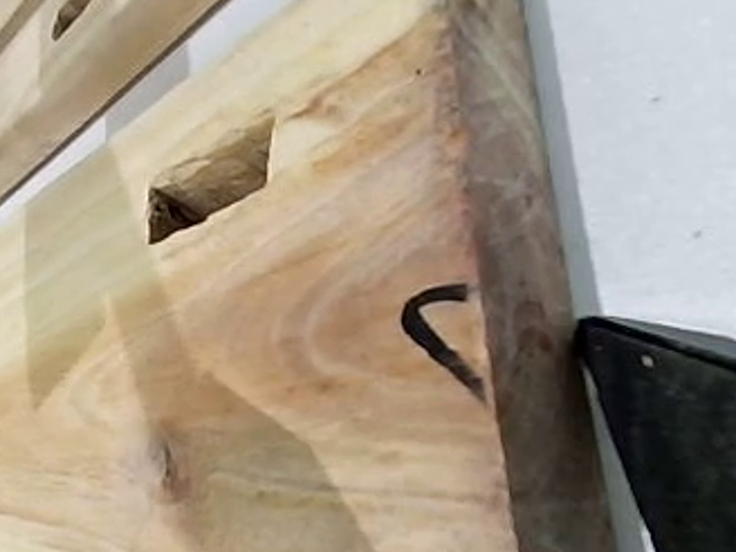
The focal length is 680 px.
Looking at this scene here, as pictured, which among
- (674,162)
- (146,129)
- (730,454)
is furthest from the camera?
(146,129)

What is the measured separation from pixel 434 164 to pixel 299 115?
29 millimetres

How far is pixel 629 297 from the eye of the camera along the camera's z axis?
0.323 ft

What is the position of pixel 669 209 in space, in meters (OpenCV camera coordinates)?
(0.040, -0.009, 0.098)

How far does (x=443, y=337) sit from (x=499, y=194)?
2.2 cm

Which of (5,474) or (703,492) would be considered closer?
(703,492)

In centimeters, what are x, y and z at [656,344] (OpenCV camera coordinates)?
(3.0, 0.7, 7.6)

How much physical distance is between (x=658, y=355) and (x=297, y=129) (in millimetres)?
62

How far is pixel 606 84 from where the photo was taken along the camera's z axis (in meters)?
0.108

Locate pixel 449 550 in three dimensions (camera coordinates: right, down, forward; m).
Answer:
(0.010, 0.032, 0.080)

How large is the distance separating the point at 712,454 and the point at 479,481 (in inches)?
0.92

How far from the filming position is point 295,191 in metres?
0.106

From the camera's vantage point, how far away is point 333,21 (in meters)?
0.109

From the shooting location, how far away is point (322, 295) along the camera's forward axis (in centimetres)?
9.9

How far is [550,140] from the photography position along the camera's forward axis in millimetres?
111

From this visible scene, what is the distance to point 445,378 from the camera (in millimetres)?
84

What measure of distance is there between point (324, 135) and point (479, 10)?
1.13 inches

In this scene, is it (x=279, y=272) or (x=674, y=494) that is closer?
(x=674, y=494)

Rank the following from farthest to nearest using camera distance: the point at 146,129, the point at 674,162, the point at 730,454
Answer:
1. the point at 146,129
2. the point at 674,162
3. the point at 730,454

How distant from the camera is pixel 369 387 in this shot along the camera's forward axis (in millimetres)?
91

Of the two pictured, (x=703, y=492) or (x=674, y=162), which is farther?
(x=674, y=162)

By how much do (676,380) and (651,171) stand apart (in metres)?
0.037

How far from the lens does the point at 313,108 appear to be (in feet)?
0.353
